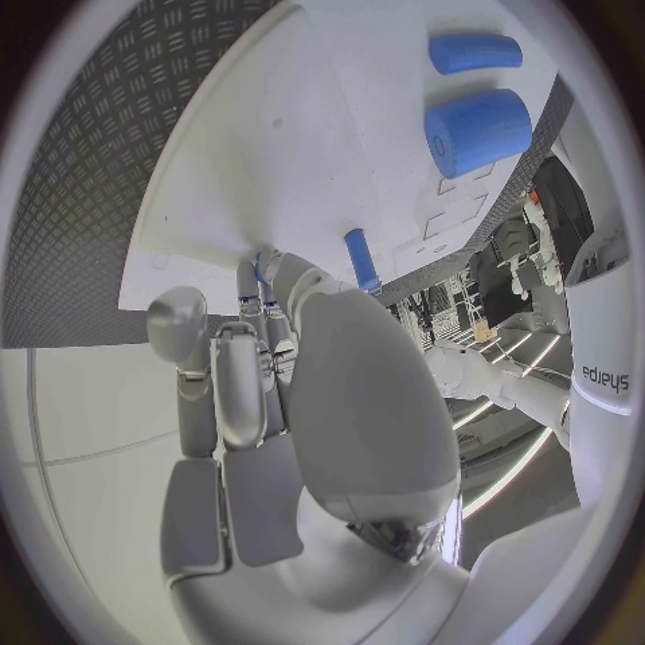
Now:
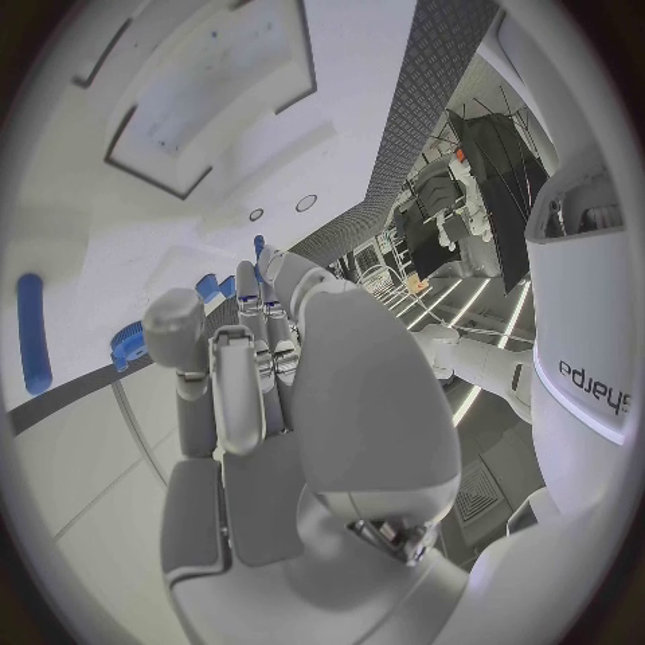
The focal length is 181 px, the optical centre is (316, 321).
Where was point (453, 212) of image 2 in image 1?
[527, 258]
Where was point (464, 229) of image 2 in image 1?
[537, 277]
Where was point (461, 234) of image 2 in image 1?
[534, 283]
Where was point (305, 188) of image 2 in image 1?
[443, 240]
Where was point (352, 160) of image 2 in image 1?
[467, 227]
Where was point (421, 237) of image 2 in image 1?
[493, 281]
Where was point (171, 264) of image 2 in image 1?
[373, 260]
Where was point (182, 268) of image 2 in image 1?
[373, 265]
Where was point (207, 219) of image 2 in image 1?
[405, 244]
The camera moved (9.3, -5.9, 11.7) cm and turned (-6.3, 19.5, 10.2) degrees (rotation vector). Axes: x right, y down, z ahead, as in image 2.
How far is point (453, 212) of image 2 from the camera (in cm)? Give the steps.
Match in image 1: (527, 258)
Lens distortion: too large to triangulate
Depth: about 176.3 cm
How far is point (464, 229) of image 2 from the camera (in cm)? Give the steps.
Match in image 1: (537, 277)
Lens distortion: too large to triangulate
Depth: about 174.6 cm
